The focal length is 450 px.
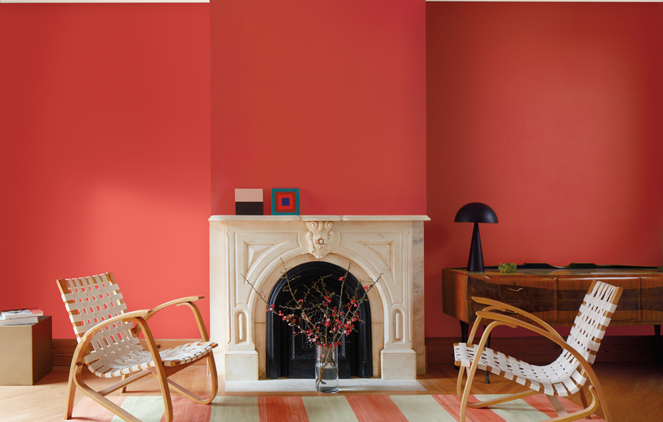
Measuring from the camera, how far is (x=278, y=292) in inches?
140

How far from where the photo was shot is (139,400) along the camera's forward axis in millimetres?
3051

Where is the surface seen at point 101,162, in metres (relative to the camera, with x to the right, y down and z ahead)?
(-2.07, -0.44, 4.05)

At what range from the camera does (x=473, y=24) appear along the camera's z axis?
4133mm

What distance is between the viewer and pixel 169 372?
271 cm

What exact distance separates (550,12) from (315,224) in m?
2.97

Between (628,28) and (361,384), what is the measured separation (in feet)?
13.1

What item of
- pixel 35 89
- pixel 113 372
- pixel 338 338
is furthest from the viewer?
pixel 35 89

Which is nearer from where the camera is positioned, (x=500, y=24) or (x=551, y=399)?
(x=551, y=399)

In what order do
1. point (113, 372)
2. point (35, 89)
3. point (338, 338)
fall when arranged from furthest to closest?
1. point (35, 89)
2. point (338, 338)
3. point (113, 372)

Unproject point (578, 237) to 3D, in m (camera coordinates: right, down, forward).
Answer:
(2.27, 0.25, 4.15)

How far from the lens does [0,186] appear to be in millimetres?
3998

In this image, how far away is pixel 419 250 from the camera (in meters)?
3.65

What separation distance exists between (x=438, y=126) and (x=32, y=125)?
3649mm

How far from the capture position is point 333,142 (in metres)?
3.61

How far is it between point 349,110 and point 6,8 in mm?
3242

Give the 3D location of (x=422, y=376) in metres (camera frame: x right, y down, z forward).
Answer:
(0.73, 1.34, 3.63)

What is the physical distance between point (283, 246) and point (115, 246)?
5.41ft

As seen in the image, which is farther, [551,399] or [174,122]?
[174,122]

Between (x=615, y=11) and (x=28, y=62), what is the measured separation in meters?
5.36

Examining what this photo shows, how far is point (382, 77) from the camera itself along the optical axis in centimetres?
364

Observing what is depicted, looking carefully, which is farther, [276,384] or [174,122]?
[174,122]

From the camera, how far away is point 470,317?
3.40m
